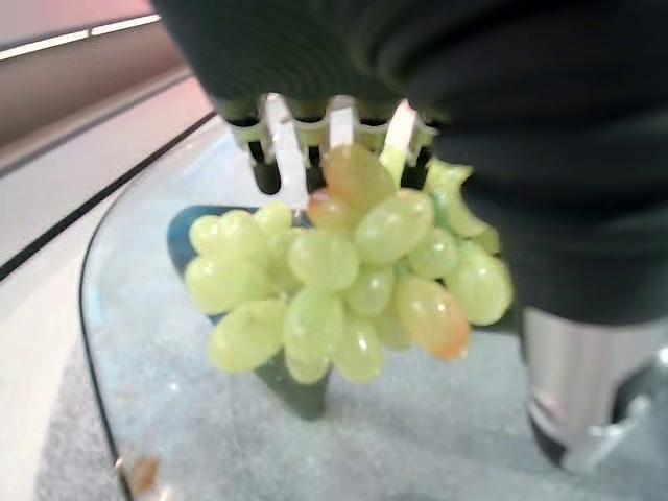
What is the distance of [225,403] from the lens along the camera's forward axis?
0.156 m

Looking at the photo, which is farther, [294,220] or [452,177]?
[294,220]

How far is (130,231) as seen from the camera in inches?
10.83

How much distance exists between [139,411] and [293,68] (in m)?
0.169

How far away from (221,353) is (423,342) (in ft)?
0.325

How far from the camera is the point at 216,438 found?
0.478 ft

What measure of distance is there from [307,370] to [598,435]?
8.9 centimetres

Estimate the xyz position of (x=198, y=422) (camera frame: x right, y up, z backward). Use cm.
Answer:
(-6.7, -7.4, -15.1)

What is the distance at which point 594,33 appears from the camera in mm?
40

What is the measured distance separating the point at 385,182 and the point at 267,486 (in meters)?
0.130

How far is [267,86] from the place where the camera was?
0.082 meters

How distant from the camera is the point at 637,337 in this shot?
73 millimetres

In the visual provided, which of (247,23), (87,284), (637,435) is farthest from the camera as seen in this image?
(87,284)

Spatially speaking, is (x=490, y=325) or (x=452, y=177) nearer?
(x=452, y=177)

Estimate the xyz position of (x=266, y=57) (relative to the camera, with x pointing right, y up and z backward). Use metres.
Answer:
(-0.017, 0.046, -0.073)

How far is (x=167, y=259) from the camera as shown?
0.788 ft

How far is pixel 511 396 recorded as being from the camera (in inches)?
5.53

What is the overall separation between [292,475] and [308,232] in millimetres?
100

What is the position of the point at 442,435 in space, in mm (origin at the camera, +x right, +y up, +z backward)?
(42, -71, -134)

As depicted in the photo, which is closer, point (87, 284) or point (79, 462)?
point (79, 462)

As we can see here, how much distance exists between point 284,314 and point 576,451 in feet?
0.332

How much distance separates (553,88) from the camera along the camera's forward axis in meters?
0.046

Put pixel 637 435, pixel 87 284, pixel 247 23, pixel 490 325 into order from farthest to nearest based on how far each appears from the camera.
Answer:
pixel 87 284 > pixel 490 325 > pixel 637 435 > pixel 247 23
